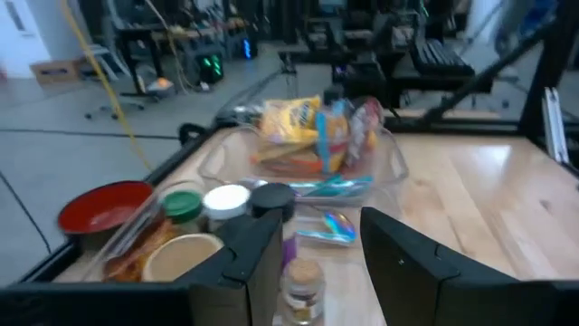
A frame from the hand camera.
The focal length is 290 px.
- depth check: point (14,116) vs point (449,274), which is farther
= point (14,116)
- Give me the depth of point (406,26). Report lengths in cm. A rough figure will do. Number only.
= 47
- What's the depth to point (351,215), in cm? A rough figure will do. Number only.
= 43
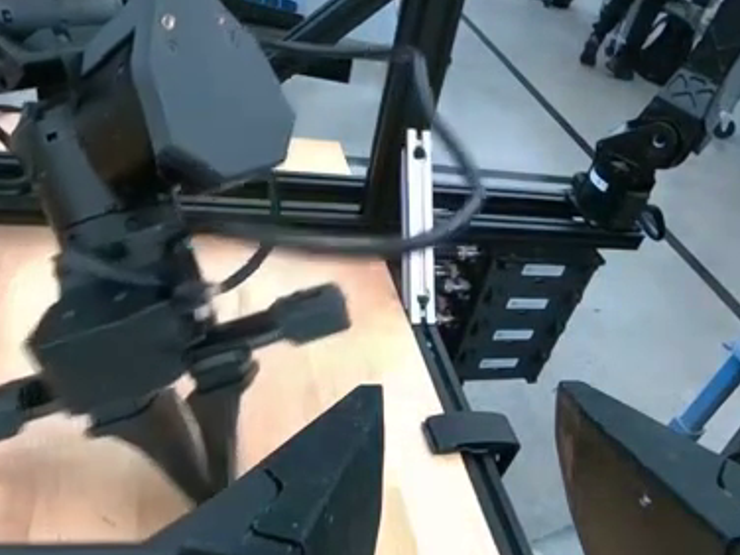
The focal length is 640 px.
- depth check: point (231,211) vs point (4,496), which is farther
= point (231,211)
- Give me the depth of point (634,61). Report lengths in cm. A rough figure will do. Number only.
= 383
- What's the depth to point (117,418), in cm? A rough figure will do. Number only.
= 28
